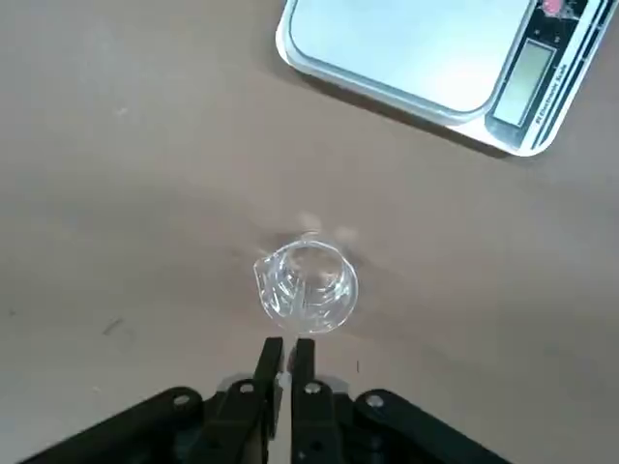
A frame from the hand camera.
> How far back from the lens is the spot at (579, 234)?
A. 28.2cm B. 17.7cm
A. 28.2cm
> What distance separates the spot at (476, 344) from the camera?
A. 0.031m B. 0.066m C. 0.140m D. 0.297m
D. 0.297m
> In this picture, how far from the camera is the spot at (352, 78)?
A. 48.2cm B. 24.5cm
B. 24.5cm
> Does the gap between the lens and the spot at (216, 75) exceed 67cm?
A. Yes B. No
B. No
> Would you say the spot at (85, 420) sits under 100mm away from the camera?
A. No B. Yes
A. No
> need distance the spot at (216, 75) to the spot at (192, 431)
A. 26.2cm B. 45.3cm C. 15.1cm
A. 26.2cm
